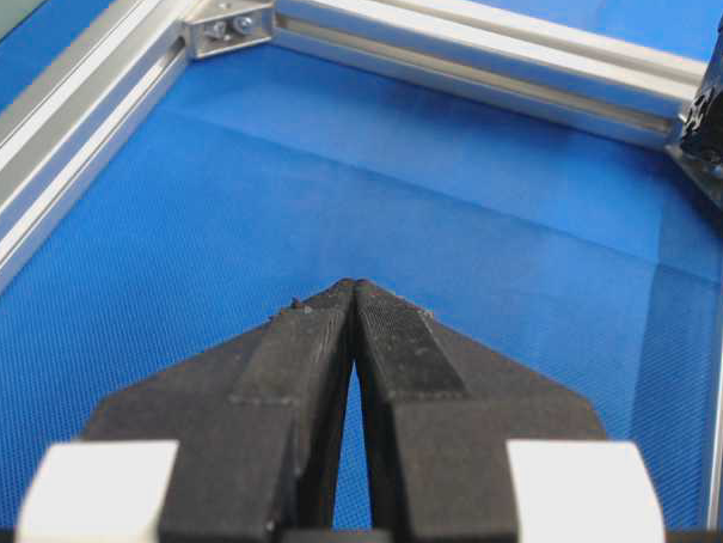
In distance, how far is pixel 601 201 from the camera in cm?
30.1

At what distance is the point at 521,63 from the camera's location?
315 mm

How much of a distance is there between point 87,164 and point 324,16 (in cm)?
12.5

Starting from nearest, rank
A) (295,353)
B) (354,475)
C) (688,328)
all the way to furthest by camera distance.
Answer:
(295,353) → (354,475) → (688,328)

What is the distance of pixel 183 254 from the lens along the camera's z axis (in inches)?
10.65

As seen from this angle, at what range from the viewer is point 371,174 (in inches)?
11.89

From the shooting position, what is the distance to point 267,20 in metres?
0.343

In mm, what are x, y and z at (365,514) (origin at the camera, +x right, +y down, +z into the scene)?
(1, 69, 216)

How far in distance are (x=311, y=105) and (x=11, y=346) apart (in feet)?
0.511

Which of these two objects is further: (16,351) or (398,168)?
(398,168)

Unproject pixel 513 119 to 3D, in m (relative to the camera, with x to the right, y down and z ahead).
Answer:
(0.065, -0.065, 0.328)

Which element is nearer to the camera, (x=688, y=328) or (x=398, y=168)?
(x=688, y=328)

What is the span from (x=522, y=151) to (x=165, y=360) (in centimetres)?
16.8

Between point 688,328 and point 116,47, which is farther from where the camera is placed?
point 116,47

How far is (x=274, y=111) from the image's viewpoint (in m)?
0.321

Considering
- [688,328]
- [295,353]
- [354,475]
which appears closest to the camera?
[295,353]

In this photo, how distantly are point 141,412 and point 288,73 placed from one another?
283 mm

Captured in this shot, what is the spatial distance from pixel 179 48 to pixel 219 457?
301 mm

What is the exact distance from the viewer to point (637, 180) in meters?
0.310

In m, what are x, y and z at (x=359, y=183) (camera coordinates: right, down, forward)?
(-0.001, -0.034, 0.298)

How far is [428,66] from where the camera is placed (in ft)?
1.092

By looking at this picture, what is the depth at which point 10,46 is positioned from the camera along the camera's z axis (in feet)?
1.107

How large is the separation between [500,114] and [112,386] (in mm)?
196
